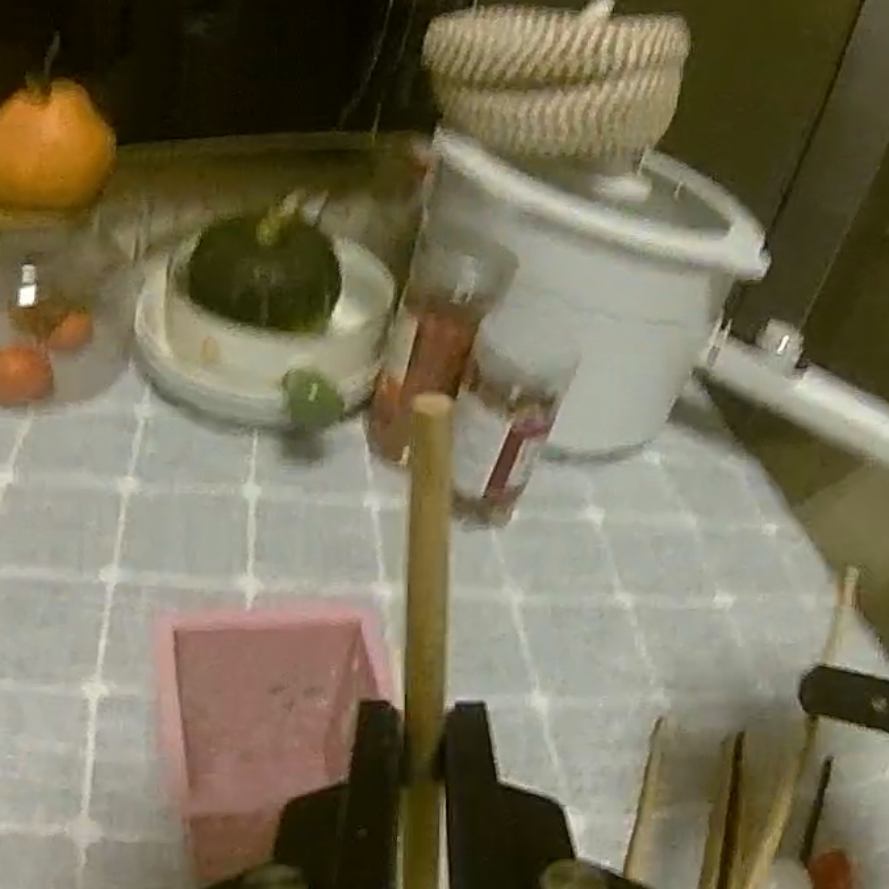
- Destination is the long handle near (839, 413). Moving the pink perforated holder near (270, 713) there: closer to the camera or farther from the camera?
= farther
- If the gripper picked up the pink perforated holder near (270, 713), would it bring it closer to the camera or farther from the camera to place it at the green squash near (264, 289)?
= farther
- Which direction, right or left, would a robot push the green squash near (264, 289) to get it to the long handle near (839, 413)?
= right
